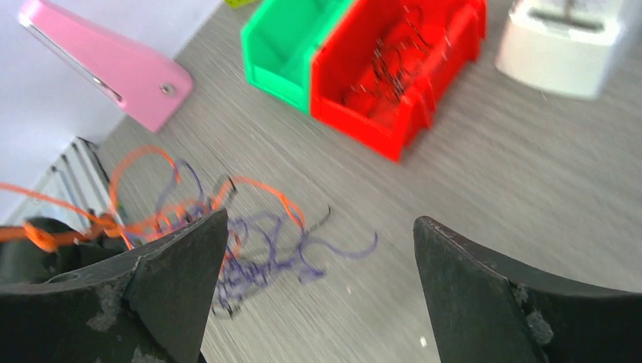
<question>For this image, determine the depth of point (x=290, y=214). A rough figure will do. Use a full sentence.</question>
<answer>Along the camera's viewing axis, point (x=290, y=214) is 384 mm out.</answer>
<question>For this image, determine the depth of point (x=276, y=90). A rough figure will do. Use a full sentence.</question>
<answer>Along the camera's viewing axis, point (x=276, y=90) is 411 mm out.</answer>
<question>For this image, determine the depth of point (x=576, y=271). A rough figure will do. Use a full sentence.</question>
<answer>Along the camera's viewing axis, point (x=576, y=271) is 258 mm out.</answer>
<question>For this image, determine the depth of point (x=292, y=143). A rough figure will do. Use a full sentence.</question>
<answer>Along the camera's viewing axis, point (x=292, y=143) is 416 mm out.</answer>
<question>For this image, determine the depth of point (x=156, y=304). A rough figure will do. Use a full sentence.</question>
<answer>Along the camera's viewing axis, point (x=156, y=304) is 89 mm out.</answer>
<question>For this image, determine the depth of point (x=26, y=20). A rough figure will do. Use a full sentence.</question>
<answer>Along the camera's viewing axis, point (x=26, y=20) is 385 mm out.</answer>
